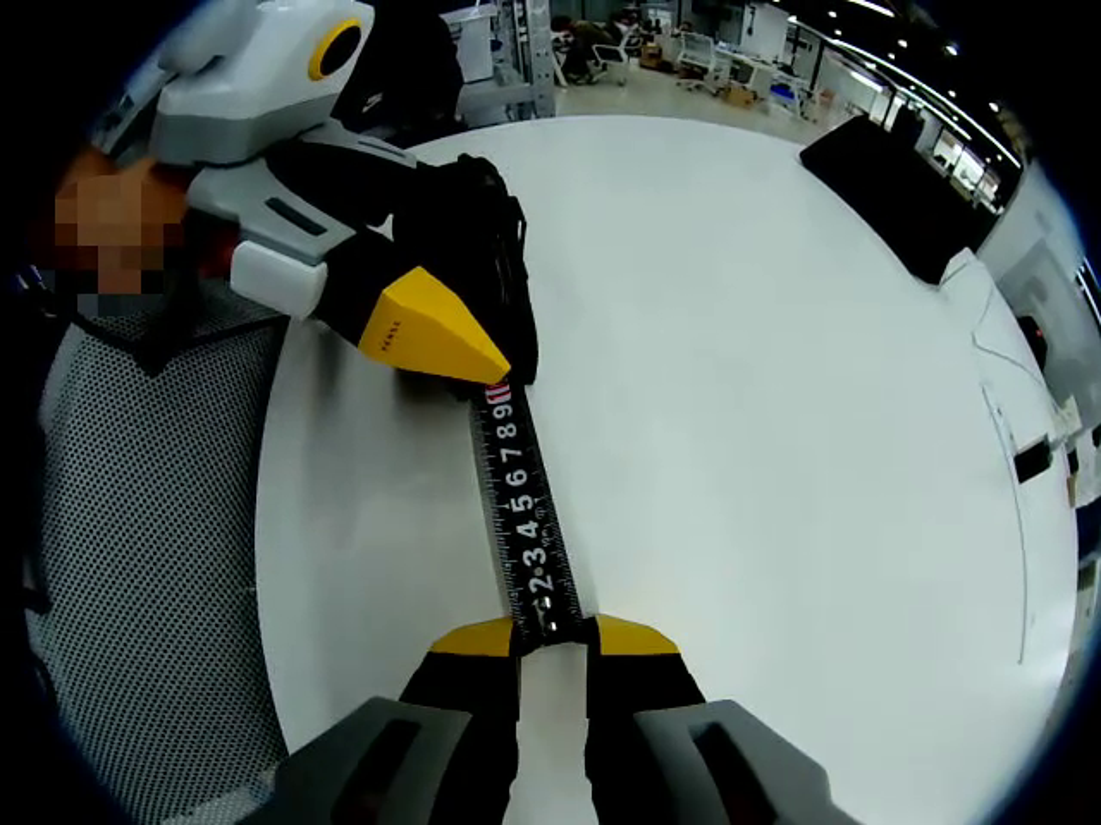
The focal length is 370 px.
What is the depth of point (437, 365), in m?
0.121
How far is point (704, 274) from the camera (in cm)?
18.9
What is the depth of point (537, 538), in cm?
11.4
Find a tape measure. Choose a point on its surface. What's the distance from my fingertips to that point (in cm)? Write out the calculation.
Where the fingertips would meet: pixel (564, 603), depth ≈ 12.5 cm
Tape measure: pixel (537, 576), depth ≈ 10.9 cm
Ahead = object depth − fingertip depth = 10.9 − 12.5 = -1.6 cm
Right of the fingertips ≈ -0.9 cm
Down from the fingertips ≈ -1.8 cm
Straight-line distance = √(ahead² + right² + down²) = √((-1.6)² + (-0.9)² + (-1.8)²) = 2.6 cm
